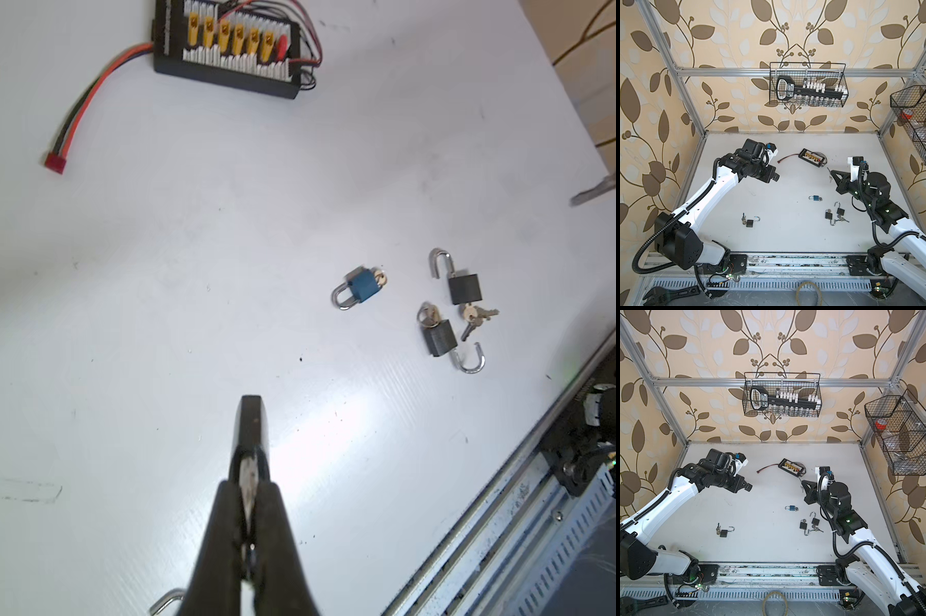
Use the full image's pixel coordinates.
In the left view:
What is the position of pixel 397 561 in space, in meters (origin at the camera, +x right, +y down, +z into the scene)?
(0.080, 0.224, 0.344)

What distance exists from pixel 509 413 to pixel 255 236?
33.9cm

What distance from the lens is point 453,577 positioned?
0.37m

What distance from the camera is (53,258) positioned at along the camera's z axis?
0.789ft

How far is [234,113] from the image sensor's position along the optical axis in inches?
12.78

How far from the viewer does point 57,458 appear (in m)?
0.23

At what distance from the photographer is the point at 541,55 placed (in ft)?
1.77

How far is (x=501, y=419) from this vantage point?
16.62 inches

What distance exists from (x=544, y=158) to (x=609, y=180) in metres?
0.11

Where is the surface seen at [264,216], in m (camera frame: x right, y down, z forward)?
(-0.044, -0.082, 0.325)

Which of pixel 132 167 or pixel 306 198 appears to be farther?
pixel 306 198

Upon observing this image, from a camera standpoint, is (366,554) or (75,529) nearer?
(75,529)

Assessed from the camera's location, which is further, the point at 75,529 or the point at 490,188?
the point at 490,188

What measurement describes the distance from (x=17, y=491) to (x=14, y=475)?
0.01 meters

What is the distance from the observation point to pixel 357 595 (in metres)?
0.32

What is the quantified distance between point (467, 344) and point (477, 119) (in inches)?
10.43

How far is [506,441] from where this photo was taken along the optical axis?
0.42m
